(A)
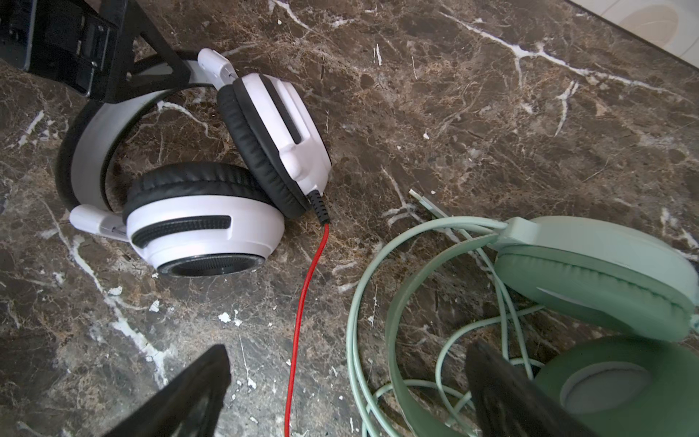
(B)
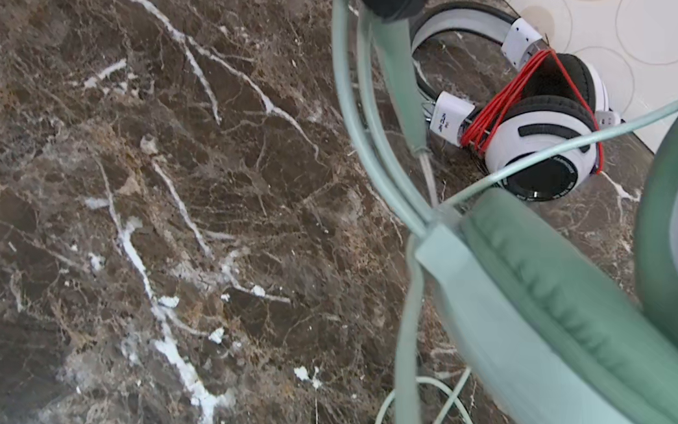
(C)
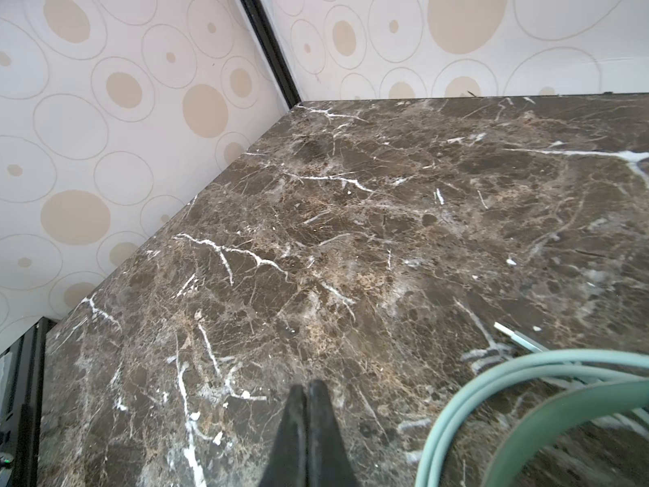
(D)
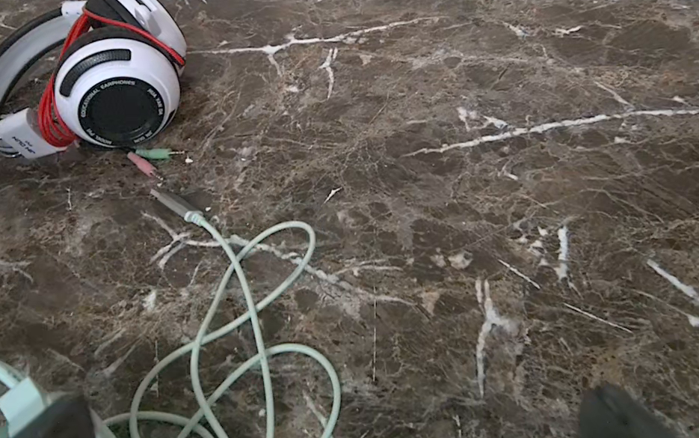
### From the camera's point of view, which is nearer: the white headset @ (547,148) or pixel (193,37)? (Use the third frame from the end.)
The white headset @ (547,148).

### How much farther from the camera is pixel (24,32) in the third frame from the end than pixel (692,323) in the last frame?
2.0 in.

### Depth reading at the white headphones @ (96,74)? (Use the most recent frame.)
Around 14.9 in.

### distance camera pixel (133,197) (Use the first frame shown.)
Around 5.8 in.

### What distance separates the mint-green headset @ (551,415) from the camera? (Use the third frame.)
Around 5.6 in.

